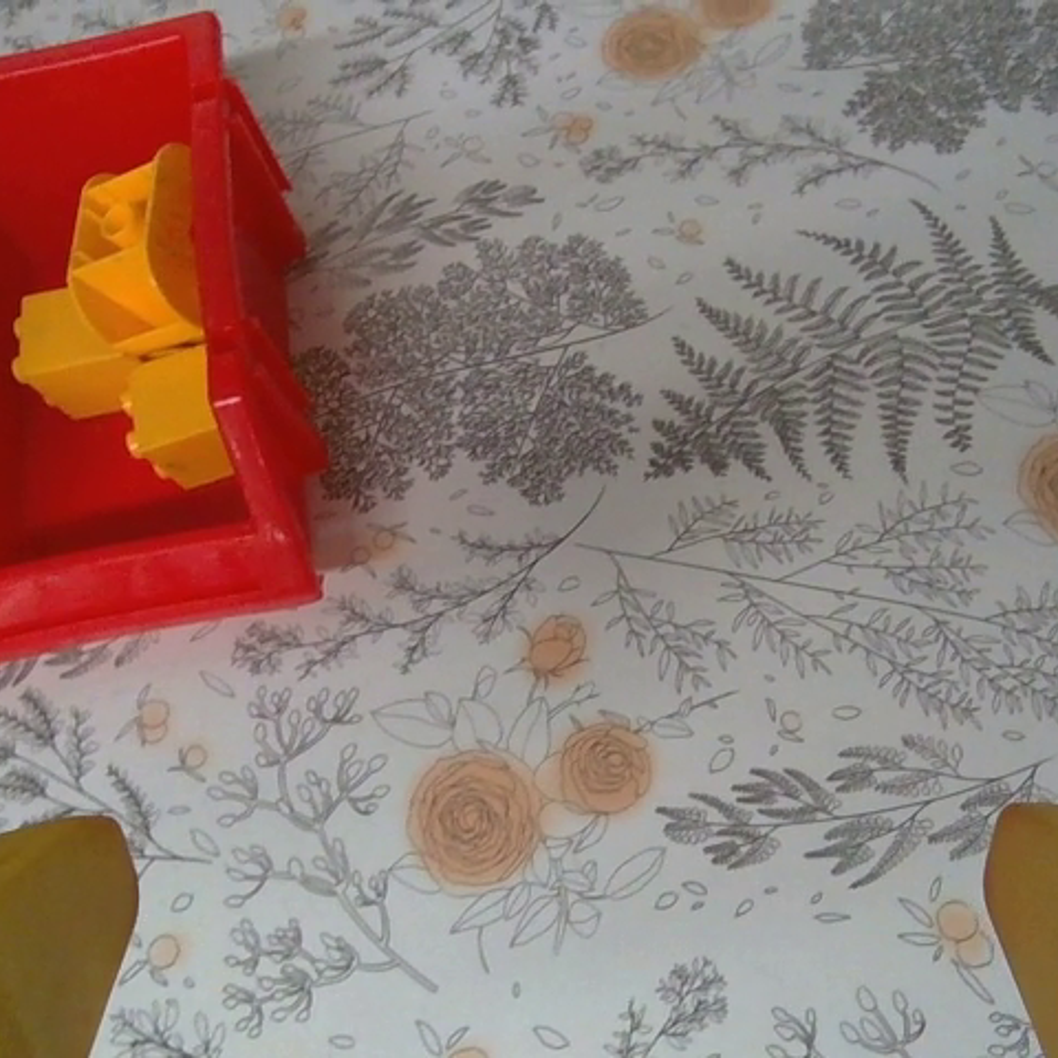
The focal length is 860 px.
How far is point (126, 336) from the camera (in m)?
0.272
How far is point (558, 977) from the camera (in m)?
0.236
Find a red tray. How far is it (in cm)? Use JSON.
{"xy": [3, 523], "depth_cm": 28.2}
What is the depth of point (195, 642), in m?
0.278
